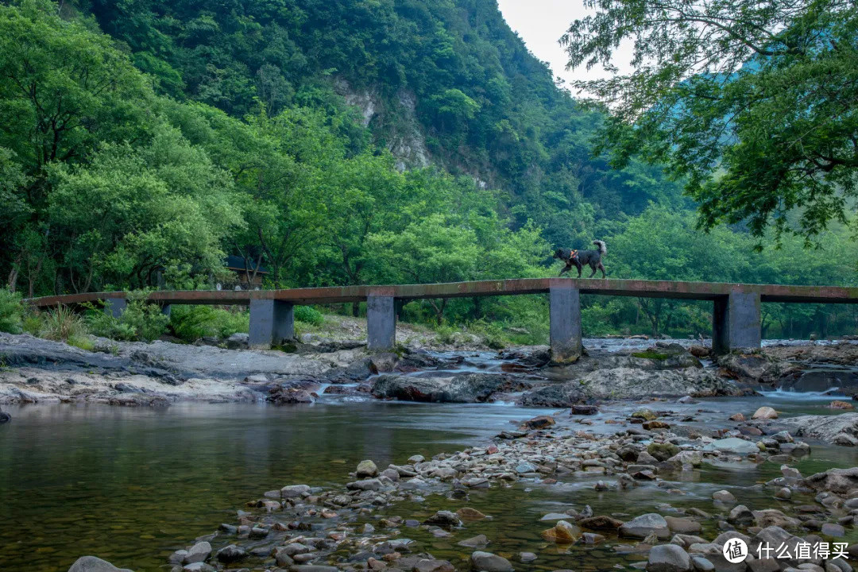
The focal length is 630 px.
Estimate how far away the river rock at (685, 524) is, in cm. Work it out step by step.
Edges: (667, 524), (701, 527)
Real span ≈ 20.3 cm
Span in the image = √((701 - 667)² + (527 - 524)²) = 34 px
Depth = focal length · real span / span in the image = 630 · 20.3 / 34 = 376.1 cm
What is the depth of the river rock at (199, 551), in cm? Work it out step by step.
Edges: (187, 551), (212, 551)
Real span ≈ 12.9 cm
Span in the image = 212 - 187 = 25 px
Depth = focal length · real span / span in the image = 630 · 12.9 / 25 = 325.1 cm
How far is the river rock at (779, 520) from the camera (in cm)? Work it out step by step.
Edges: (754, 518), (800, 521)
Real span ≈ 28.5 cm
Span in the image = √((800 - 754)² + (521 - 518)²) = 46 px
Depth = focal length · real span / span in the image = 630 · 28.5 / 46 = 390.3 cm
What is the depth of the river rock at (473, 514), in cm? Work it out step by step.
Edges: (456, 512), (486, 516)
Real span ≈ 19.6 cm
Span in the image = √((486 - 456)² + (516 - 512)²) = 30 px
Depth = focal length · real span / span in the image = 630 · 19.6 / 30 = 411.6 cm
